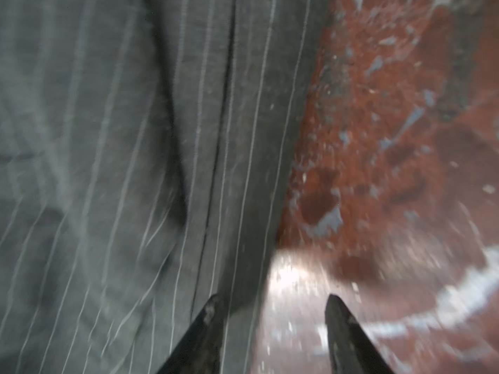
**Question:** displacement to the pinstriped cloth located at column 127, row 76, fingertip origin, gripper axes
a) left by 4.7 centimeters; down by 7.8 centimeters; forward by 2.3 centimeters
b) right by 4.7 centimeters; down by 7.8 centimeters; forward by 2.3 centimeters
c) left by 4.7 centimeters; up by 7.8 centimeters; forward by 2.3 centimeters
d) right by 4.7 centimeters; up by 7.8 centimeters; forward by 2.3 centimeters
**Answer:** c

